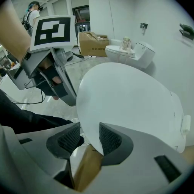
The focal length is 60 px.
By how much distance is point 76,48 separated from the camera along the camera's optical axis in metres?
1.93

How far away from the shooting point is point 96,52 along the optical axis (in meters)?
1.35

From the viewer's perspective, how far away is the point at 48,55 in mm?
56

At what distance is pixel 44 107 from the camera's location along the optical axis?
1.975ft

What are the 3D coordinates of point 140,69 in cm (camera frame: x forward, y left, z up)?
(80.8, -74.8, 45.5)

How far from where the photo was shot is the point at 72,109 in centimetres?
64.6

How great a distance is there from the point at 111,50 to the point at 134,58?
0.35 meters

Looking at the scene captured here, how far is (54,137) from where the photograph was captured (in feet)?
0.16

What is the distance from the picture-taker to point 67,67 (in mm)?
1102

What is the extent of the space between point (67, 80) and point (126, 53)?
0.92 metres

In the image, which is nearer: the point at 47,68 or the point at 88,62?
the point at 47,68

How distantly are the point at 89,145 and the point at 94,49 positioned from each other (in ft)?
6.27

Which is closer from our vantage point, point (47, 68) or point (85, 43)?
point (47, 68)

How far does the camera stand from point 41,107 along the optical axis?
594mm

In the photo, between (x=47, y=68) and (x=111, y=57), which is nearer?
(x=47, y=68)

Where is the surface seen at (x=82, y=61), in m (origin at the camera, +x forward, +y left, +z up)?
(1.256, 0.347, 0.876)

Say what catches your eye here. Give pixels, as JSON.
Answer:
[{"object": "lid", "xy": [131, 98]}, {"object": "cardboard box", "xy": [92, 40]}]

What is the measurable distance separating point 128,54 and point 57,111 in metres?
1.21
